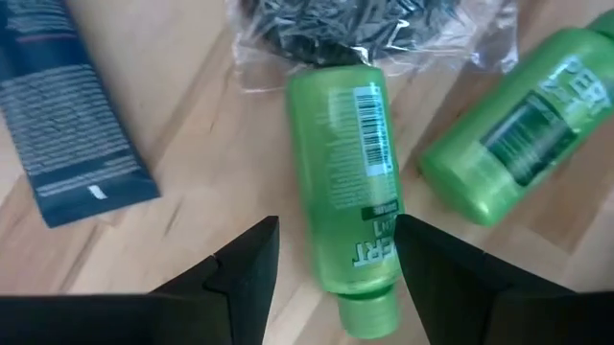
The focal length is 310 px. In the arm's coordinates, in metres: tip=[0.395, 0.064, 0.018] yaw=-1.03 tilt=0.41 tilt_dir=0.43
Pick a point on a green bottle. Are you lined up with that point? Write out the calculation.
Green bottle: at (347, 182)
Where the gripper would land: (342, 225)
Offset right in the image ~ 0.001 m
Offset up in the image ~ 0.016 m
Image right, in the arm's axes = (cos(yaw), sin(yaw)) = (cos(-1.03), sin(-1.03)) = (0.515, -0.857)
Image up, in the arm's axes = (-sin(yaw), cos(yaw)) = (0.857, 0.515)
Move = offset right * image right + offset up * image up = 0.001 * (0.515, -0.857) + 0.016 * (0.857, 0.515) = (0.014, 0.007) m
New position = tip + move = (0.395, 0.064) + (0.014, 0.007) = (0.409, 0.071) m
Distance to move = sqrt(0.014**2 + 0.007**2) = 0.016 m
Lined up (within 0.02 m)? 0.016 < 0.02, so yes
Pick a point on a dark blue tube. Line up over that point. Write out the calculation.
Dark blue tube: at (66, 105)
Where the gripper would land: (342, 225)
Offset right in the image ~ -0.102 m
Offset up in the image ~ 0.044 m
Image right, in the arm's axes = (cos(yaw), sin(yaw)) = (cos(-1.03), sin(-1.03)) = (0.515, -0.857)
Image up, in the arm's axes = (-sin(yaw), cos(yaw)) = (0.857, 0.515)
Move = offset right * image right + offset up * image up = -0.102 * (0.515, -0.857) + 0.044 * (0.857, 0.515) = (-0.015, 0.110) m
New position = tip + move = (0.395, 0.064) + (-0.015, 0.110) = (0.380, 0.174) m
Distance to move = sqrt((-0.015)**2 + 0.110**2) = 0.111 m
Lined up before the move (within 0.02 m)? 0.111 >= 0.02, so no
